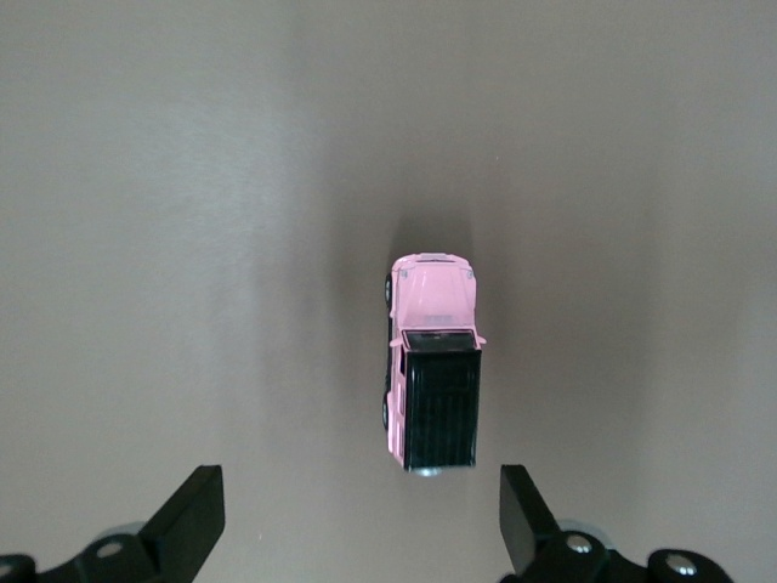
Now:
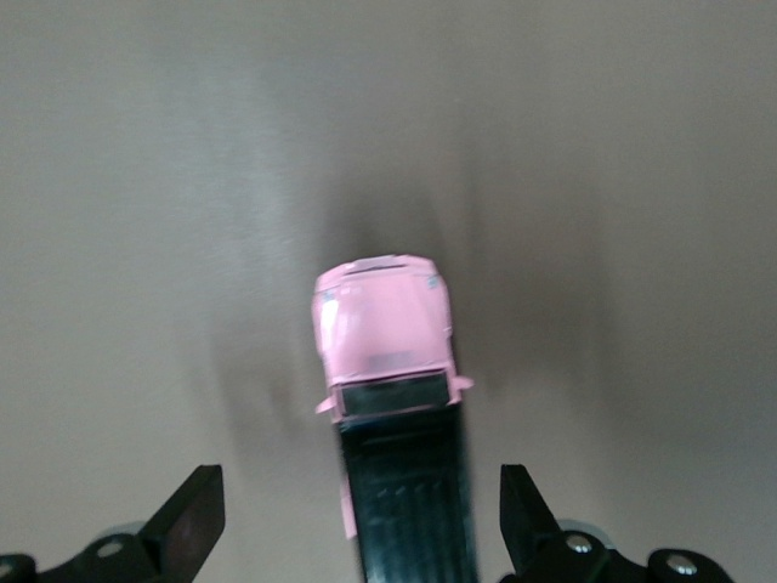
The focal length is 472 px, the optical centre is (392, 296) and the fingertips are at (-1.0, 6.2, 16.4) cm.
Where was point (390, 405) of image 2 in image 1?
[438, 346]
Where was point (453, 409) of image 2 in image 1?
[477, 353]
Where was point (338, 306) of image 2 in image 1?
[410, 281]
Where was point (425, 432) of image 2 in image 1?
[460, 364]
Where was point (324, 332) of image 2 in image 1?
[399, 297]
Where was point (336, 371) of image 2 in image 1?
[404, 322]
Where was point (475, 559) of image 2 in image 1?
[474, 448]
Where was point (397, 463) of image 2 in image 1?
[439, 381]
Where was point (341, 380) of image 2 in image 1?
[407, 328]
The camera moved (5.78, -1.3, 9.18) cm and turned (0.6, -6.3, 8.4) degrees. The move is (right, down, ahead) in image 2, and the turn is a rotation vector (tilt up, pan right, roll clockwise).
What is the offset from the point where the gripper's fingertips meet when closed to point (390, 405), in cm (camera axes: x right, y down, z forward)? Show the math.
In image 1: (438, 346)
Lens distortion: small
Corrected for the turn = (438, 346) rotated by (-0.6, 6.3, -8.4) degrees = (498, 341)
Disparity in x = 498 - 390 = 108 px
Pixels from centre = 498 - 392 = 106 px
Depth = (focal length * move right - pixels from centre * move ahead) / disparity = (472 * 5.78 - 106 * 9.18) / 108 = (2728.16 - 973.08) / 108 = 1755.08 / 108 = 16.3 cm
Right of the camera = (x - centre x) * depth / focal length = (390 - 392) * 16.3 / 472 = -0.1 cm
Down from the camera = (y - centre y) * depth / focal length = (405 - 296) * 16.3 / 472 = 3.8 cm
From the fingertips = (right, down, depth) - fingertips = (-0.1, 3.8, 16.3) - (-1.0, 6.2, 16.4) = (0.9, -2.4, -0.1) cm
Between the fingers? no
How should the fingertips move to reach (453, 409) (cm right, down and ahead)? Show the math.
In image 1: (477, 353)
Lens distortion: small
Corrected for the turn = (477, 353) rotated by (-0.6, 6.3, -8.4) degrees = (540, 342)
Disparity in x = 540 - 453 = 87 px
Pixels from centre = 540 - 392 = 148 px
Depth = (focal length * move right - pixels from centre * move ahead) / disparity = (472 * 5.78 - 148 * 9.18) / 87 = (2728.16 - 1358.64) / 87 = 1369.52 / 87 = 15.7 cm
Right of the camera = (x - centre x) * depth / focal length = (453 - 392) * 15.7 / 472 = 2.0 cm
Down from the camera = (y - centre y) * depth / focal length = (409 - 296) * 15.7 / 472 = 3.8 cm
From the fingertips = (right, down, depth) - fingertips = (2.0, 3.8, 15.7) - (-1.0, 6.2, 16.4) = (3.0, -2.4, -0.7) cm
Between the fingers? no
